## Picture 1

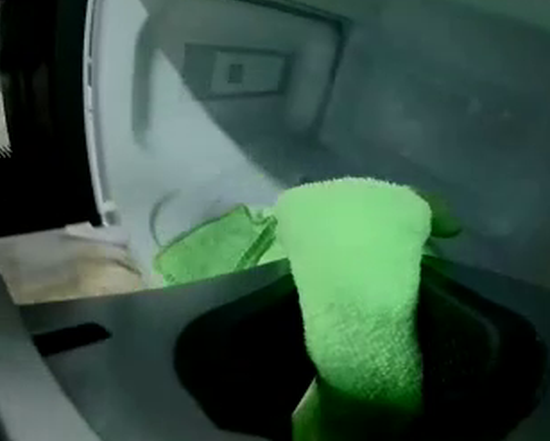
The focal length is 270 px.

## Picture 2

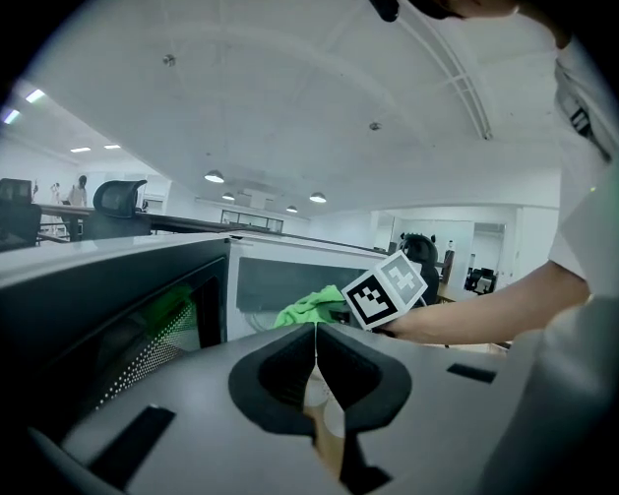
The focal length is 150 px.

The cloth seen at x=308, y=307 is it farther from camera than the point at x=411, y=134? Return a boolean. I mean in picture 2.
false
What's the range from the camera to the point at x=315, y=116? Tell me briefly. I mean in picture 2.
Roughly 264.4cm from the viewpoint.
